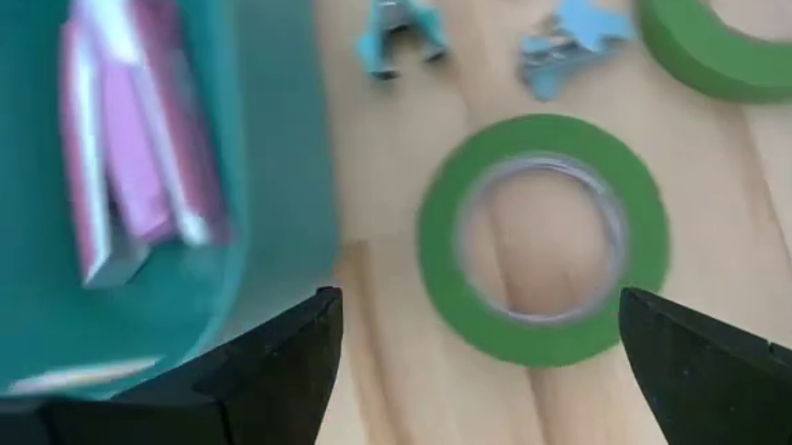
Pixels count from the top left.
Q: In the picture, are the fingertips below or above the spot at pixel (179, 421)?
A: The fingertips appear above the spot at pixel (179, 421) in the picture.
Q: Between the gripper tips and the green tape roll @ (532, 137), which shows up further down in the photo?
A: In the photo, the gripper tips appear further down.
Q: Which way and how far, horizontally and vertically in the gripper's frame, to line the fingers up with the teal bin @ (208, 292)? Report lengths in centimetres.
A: To center the teal bin @ (208, 292) on the tool axis, the gripper moves 14.6 centimetres left and 6.2 centimetres down.
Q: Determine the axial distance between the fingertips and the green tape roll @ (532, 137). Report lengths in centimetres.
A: For the fingertips to be even with the green tape roll @ (532, 137), the arm must advance 11.9 centimetres.
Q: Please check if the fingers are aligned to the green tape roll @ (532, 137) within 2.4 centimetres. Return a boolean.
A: false
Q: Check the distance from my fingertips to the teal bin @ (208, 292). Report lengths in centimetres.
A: The gap between the jaw tips and the teal bin is about 20.4 centimetres.
